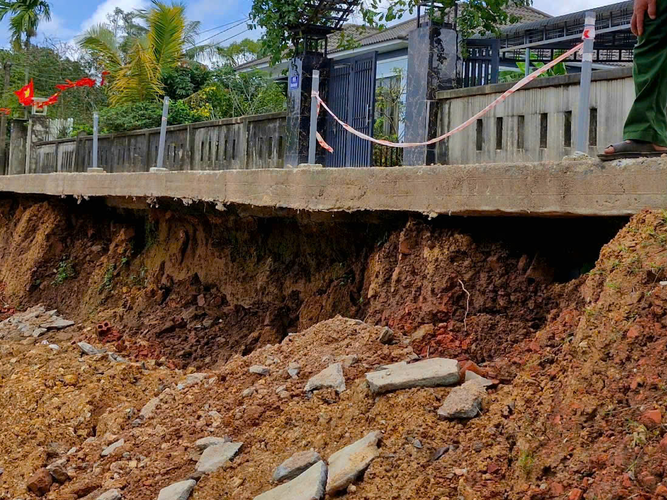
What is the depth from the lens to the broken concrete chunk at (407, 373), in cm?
344.1
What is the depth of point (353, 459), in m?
3.09
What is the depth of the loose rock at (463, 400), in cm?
311.7
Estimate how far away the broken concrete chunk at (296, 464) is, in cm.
326.0
